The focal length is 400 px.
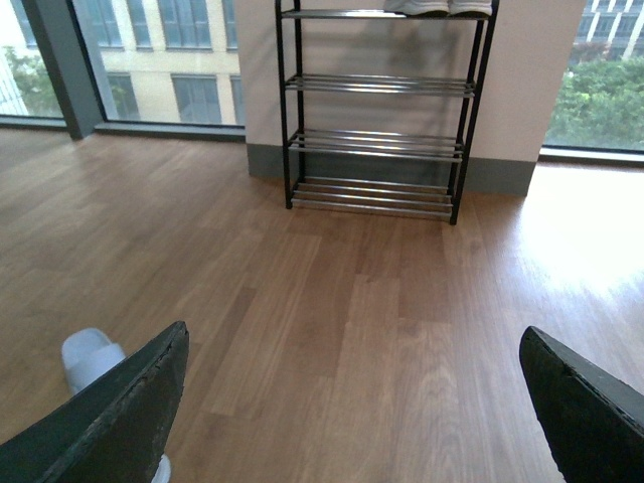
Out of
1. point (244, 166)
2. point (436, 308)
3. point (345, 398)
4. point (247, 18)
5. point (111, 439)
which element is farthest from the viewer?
point (244, 166)

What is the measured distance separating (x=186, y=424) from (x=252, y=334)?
21.1cm

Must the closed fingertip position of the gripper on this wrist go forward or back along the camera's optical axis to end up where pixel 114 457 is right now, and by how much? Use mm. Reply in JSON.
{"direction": "back", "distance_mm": 31}

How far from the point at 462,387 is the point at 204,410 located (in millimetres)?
437

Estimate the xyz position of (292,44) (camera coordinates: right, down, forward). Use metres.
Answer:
(-0.090, -0.604, 1.193)

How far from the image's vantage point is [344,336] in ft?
2.60

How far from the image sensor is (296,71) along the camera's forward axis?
4.042 ft

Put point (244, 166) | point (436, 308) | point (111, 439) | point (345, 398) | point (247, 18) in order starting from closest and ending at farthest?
1. point (111, 439)
2. point (345, 398)
3. point (436, 308)
4. point (247, 18)
5. point (244, 166)

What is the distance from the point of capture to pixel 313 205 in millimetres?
1274

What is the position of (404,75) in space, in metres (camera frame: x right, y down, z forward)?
(0.243, -0.508, 1.187)

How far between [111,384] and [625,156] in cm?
188.9

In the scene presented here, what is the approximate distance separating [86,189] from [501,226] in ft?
4.44

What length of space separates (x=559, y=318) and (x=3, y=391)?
1058 mm

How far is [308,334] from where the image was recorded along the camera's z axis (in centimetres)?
79.7

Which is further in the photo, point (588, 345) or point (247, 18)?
point (247, 18)

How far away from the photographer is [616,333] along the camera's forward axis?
80.1cm

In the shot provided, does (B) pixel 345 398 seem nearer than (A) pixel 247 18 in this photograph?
Yes

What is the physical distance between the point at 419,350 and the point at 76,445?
755 mm

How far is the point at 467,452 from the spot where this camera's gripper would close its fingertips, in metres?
0.61

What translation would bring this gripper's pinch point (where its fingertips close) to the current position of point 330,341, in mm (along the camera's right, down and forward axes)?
(8, 163, 681)

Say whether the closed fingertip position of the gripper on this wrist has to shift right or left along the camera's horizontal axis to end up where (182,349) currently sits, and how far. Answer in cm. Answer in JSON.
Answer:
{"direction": "left", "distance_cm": 4.0}

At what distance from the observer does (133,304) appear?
0.86 m

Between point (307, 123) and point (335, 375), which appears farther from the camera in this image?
point (307, 123)

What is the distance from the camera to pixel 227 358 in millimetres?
743

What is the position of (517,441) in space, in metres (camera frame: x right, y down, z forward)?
(0.300, 0.299, 0.609)

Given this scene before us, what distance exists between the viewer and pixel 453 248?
107.1 centimetres

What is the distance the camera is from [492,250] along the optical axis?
1063mm
